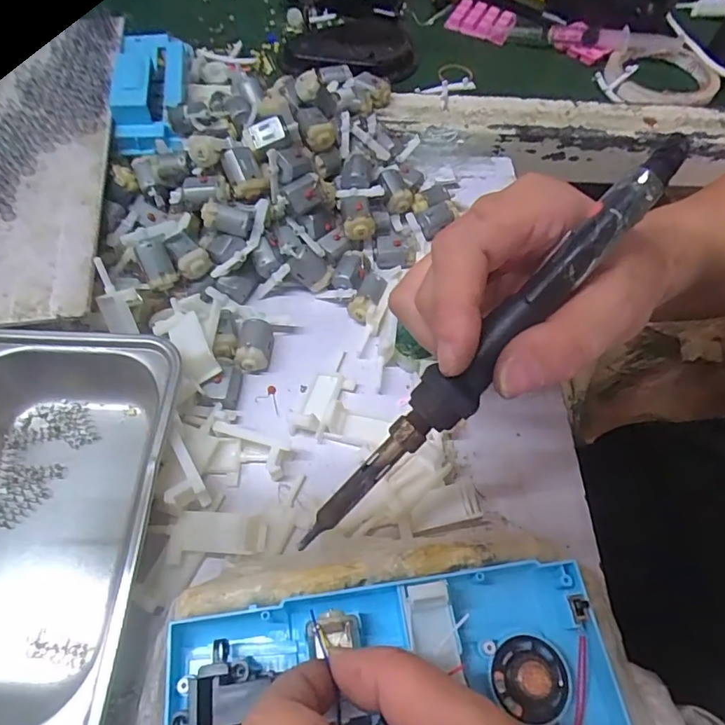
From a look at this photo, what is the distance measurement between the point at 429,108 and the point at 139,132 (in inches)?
8.47

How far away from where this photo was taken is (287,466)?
265 millimetres

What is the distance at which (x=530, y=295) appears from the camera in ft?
0.58

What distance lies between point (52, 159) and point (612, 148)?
40.8 cm

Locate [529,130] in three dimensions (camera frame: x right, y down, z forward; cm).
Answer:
(13.1, -18.1, 40.0)

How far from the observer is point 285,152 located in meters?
0.31

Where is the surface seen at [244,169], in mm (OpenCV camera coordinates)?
(-70, -114, 299)

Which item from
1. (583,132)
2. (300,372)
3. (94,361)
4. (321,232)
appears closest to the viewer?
(94,361)

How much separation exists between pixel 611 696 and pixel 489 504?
93 millimetres

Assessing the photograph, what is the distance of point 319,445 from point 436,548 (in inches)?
3.55

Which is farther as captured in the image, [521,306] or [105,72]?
[105,72]

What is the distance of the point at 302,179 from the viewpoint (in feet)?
1.01

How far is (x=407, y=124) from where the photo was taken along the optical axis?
0.39 meters

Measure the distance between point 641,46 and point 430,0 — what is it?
20.4cm

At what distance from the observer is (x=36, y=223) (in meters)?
0.28

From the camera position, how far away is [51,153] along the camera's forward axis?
315mm

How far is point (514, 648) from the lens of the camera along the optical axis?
0.646ft

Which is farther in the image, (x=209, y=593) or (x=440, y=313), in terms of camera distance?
(x=209, y=593)

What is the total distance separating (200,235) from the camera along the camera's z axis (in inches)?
12.58

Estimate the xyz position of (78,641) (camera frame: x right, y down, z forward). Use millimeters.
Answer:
(-123, 121, 216)

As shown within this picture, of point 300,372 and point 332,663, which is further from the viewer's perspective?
point 300,372

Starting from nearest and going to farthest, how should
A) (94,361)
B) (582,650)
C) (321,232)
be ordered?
1. (582,650)
2. (94,361)
3. (321,232)

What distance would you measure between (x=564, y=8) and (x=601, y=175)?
0.630 feet
